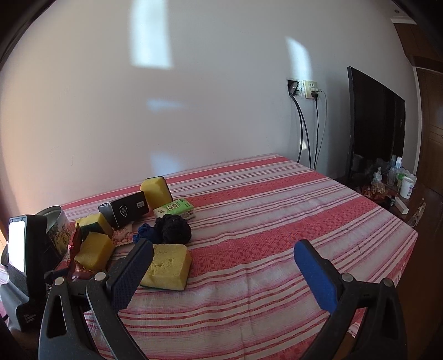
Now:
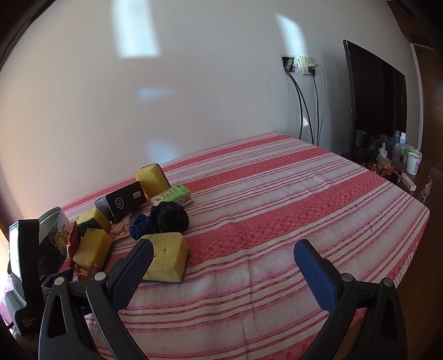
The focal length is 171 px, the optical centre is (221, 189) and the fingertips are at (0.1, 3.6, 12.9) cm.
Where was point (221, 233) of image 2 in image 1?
[222, 248]
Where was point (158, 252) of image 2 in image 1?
[164, 261]
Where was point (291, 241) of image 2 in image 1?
[286, 258]
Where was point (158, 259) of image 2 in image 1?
[164, 268]
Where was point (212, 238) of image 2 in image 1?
[213, 252]
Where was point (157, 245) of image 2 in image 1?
[162, 255]
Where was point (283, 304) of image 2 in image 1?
[278, 313]
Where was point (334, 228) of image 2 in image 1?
[325, 249]
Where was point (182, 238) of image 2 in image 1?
[187, 250]
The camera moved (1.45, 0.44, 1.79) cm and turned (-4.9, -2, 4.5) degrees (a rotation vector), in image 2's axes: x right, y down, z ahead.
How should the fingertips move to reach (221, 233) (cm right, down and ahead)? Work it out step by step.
In image 1: (222, 248)
Lens distortion: small
Corrected for the turn = (222, 248) rotated by (4.9, 2, -4.5) degrees = (232, 232)
Parallax in x = 232 - 221 = 11 px
Pixels from centre = 232 - 221 = 11 px
Depth = (focal length * move right - pixels from centre * move ahead) / parallax = (171 * 1.45 - 11 * 1.79) / 11 = (247.95 - 19.69) / 11 = 228.26 / 11 = 20.8 cm
Right of the camera = (x - centre x) * depth / focal length = (221 - 221) * 20.8 / 171 = 0.0 cm
Down from the camera = (y - centre y) * depth / focal length = (233 - 189) * 20.8 / 171 = 5.4 cm
From the fingertips = (right, down, depth) - fingertips = (0.0, 5.4, 20.8) - (0.1, 3.6, 12.9) = (-0.1, 1.8, 7.9) cm
Between the fingers? no
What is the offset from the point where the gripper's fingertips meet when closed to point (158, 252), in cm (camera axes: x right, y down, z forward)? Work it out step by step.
In image 1: (164, 261)
Lens distortion: noticeable, but triangulation still works here
Corrected for the turn = (164, 261) rotated by (4.9, 2, -4.5) degrees = (177, 248)
Parallax in x = 177 - 158 = 19 px
Pixels from centre = 177 - 221 = -44 px
Depth = (focal length * move right - pixels from centre * move ahead) / parallax = (171 * 1.45 - (-44) * 1.79) / 19 = (247.95 - (-78.76)) / 19 = 326.71 / 19 = 17.2 cm
Right of the camera ~ -7.0 cm
Down from the camera ~ 7.0 cm
From the fingertips = (right, down, depth) - fingertips = (-7.0, 7.0, 17.2) - (0.1, 3.6, 12.9) = (-7.1, 3.4, 4.3) cm
Between the fingers? no
